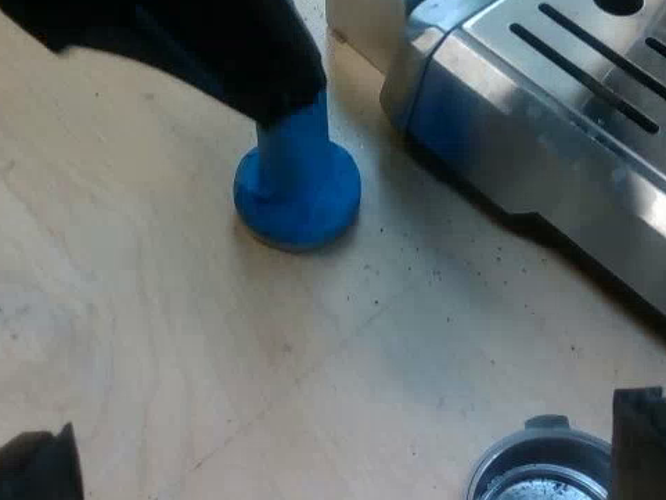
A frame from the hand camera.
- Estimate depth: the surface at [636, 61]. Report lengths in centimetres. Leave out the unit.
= 30.8
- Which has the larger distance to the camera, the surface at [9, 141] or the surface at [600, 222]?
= surface at [9, 141]
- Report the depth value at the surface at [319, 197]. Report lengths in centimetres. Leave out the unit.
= 32.4
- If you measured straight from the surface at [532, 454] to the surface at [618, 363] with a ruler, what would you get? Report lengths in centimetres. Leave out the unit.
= 6.7
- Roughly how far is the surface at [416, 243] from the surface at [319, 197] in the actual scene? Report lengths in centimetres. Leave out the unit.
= 4.4
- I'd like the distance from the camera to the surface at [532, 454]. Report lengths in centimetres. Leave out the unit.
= 26.1
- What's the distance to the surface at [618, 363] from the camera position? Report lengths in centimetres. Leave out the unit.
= 30.8
